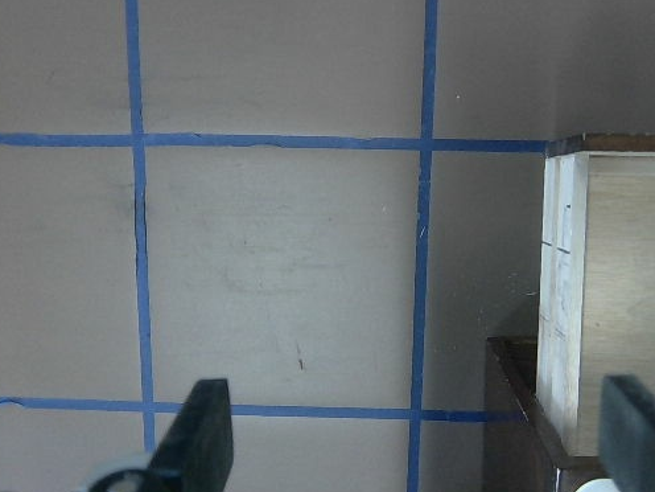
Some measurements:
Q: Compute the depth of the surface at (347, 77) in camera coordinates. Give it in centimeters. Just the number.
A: 49.7
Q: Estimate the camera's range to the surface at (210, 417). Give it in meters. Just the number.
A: 0.130
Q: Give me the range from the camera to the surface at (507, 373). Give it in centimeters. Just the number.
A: 44.4
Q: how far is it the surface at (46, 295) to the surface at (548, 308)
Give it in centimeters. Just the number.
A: 41.8
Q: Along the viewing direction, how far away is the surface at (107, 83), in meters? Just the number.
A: 0.516
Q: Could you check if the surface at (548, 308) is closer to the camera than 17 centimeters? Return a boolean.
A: False
